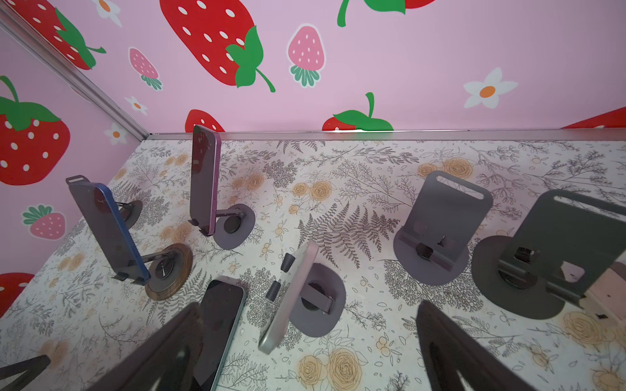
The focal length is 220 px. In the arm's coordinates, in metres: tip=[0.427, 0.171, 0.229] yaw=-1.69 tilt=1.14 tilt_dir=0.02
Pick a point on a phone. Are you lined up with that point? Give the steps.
Phone: pixel (291, 294)
Going straight down, the gripper lands at: (358, 349)
Offset right in the picture ≈ -0.021 m
Offset up in the picture ≈ 0.018 m
Picture right, in the arm's axes = (cos(yaw), sin(yaw)) = (cos(-1.69), sin(-1.69)) = (-0.119, -0.993)
Picture up, in the arm's axes = (-sin(yaw), cos(yaw)) = (0.993, -0.119)
Move = offset right * picture right + offset up * picture up = -0.021 * (-0.119, -0.993) + 0.018 * (0.993, -0.119) = (0.020, 0.019) m
Goal = tip + move = (0.427, 0.171) + (0.020, 0.019) = (0.447, 0.190) m
Distance to move = sqrt(0.020^2 + 0.019^2) = 0.028 m
Lined up (within 0.02 m)? 0.028 >= 0.02, so no
